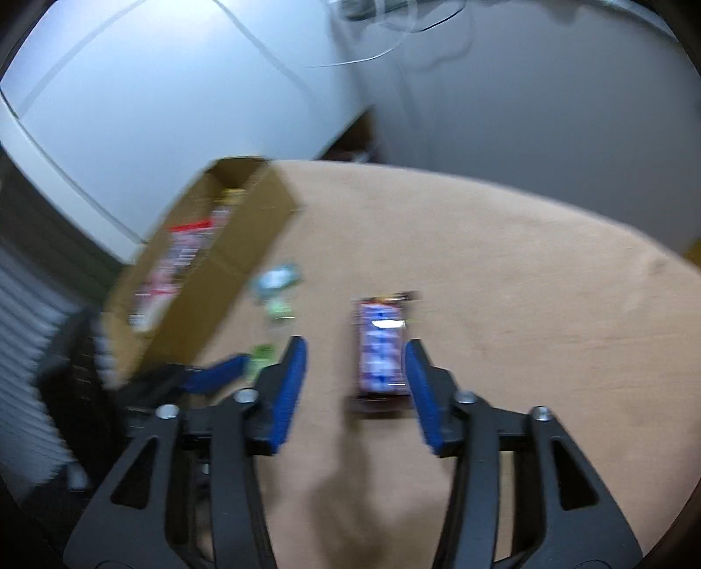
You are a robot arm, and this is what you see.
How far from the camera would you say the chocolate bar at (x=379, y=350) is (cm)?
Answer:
15.1 cm.
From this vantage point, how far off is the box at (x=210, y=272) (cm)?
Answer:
That's 21.5 cm.
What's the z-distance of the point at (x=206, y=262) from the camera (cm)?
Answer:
Maybe 20.8 cm.
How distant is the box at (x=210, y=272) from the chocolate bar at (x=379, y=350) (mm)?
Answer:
Roughly 161 mm in a straight line.
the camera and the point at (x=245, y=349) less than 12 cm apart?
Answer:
no
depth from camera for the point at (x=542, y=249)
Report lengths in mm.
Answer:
That's 159 mm.
